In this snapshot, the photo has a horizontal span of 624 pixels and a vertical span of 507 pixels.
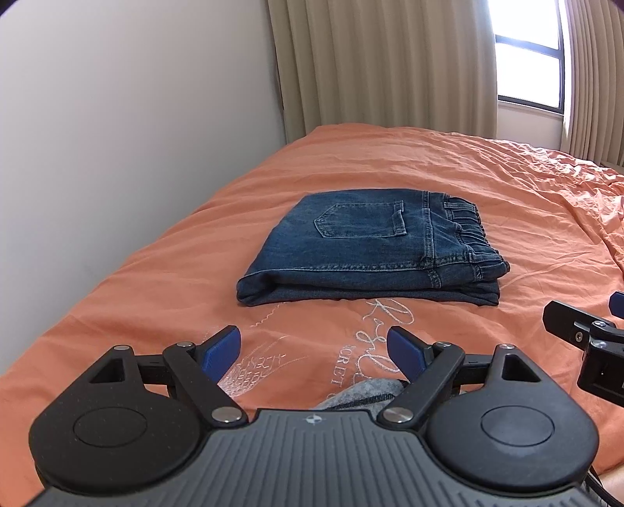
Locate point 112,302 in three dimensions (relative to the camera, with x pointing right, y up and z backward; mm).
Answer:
(-333, -69, -375)

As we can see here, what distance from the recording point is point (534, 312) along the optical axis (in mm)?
287

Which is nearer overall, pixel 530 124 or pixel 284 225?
pixel 284 225

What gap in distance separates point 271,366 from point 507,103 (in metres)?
1.983

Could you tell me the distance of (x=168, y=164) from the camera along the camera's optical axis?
1018 mm

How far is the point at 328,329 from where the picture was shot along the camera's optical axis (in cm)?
32.5

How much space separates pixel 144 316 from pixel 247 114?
1.443 m

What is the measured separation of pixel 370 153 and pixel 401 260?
544 mm

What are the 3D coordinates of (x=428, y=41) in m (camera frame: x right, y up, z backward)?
(0.627, 1.249, -1.226)

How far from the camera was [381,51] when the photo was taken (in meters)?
1.375

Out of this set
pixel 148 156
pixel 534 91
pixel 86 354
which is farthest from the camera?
pixel 534 91

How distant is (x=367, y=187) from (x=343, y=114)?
4.269ft

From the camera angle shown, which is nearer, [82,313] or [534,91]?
[82,313]

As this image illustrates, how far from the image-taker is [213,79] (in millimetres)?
1141

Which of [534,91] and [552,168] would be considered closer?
[552,168]

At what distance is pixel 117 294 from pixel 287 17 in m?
1.904

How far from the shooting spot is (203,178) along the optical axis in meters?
1.232

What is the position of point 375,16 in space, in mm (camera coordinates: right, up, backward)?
(337, 1443, -1239)

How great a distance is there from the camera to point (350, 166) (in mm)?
710

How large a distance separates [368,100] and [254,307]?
159.8 centimetres

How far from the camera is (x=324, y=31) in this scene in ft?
4.557

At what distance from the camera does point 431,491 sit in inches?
1.43

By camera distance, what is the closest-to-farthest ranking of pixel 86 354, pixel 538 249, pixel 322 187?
pixel 86 354
pixel 538 249
pixel 322 187
